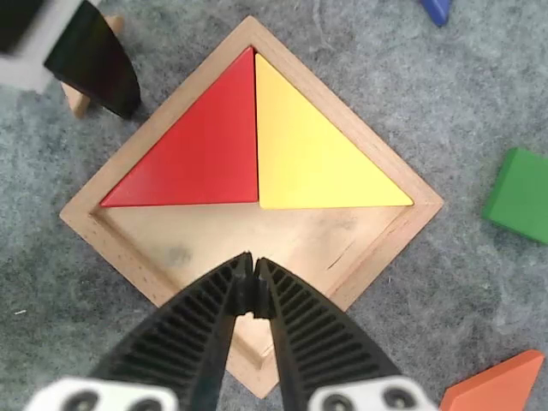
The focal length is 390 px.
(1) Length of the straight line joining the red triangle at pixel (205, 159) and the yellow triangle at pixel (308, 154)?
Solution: roughly 4.6 centimetres
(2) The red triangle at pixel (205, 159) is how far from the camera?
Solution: roughly 17.0 centimetres
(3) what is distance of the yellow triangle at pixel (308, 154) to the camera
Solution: roughly 17.2 centimetres
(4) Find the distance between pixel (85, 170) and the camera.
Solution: roughly 17.6 centimetres
